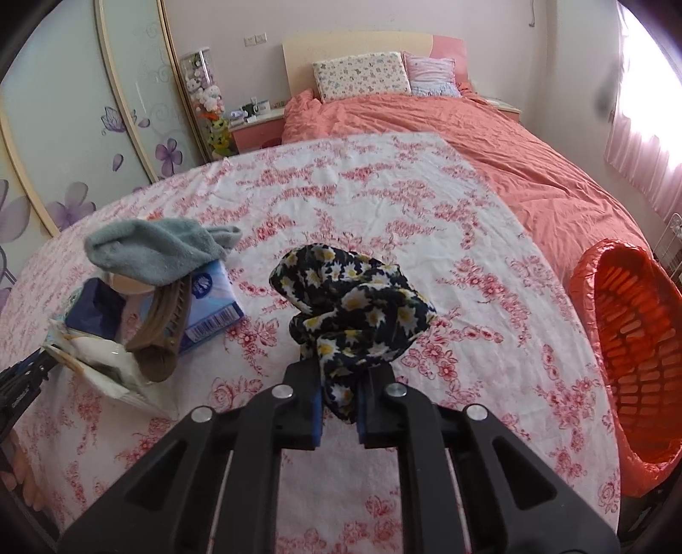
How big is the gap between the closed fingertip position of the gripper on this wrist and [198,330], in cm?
8.7

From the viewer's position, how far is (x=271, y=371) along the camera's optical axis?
13.5 cm

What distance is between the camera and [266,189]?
0.261 meters

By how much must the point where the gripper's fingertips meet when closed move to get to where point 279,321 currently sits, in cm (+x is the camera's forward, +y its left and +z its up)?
(2.7, 3.7, 1.0)

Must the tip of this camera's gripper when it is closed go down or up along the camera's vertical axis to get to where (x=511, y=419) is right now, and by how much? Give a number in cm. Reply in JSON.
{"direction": "down", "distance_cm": 3.7}

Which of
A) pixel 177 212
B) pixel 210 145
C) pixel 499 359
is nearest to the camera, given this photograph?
pixel 499 359

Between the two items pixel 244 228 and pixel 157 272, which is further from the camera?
pixel 244 228

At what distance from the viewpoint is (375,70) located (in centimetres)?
143.6

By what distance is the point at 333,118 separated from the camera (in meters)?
1.244

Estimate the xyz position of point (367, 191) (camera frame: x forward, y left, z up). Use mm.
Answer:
(237, -27, 82)

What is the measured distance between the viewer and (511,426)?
97 mm

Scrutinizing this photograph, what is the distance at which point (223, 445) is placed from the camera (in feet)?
0.200

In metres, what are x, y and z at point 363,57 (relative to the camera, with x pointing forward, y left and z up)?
(1.392, -0.176, 1.600)

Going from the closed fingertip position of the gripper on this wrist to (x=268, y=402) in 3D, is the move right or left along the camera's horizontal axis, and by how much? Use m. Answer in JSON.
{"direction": "left", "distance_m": 0.022}

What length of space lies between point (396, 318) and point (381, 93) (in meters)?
1.961

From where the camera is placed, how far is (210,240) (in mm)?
160

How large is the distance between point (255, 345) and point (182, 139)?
2.178 m

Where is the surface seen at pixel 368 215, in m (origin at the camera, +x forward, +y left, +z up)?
(0.212, -0.024, 0.052)

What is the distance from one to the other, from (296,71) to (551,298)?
2.132 metres

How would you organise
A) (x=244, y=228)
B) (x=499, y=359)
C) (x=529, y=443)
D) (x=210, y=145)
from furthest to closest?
1. (x=210, y=145)
2. (x=244, y=228)
3. (x=499, y=359)
4. (x=529, y=443)

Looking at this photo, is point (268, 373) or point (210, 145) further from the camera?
point (210, 145)

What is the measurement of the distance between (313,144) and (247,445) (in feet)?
1.181

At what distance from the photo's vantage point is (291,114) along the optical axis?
1.394 metres

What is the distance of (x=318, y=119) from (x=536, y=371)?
1.465 metres

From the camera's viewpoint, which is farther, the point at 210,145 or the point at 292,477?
the point at 210,145

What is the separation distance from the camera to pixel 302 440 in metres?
0.063

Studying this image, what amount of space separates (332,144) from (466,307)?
27.9cm
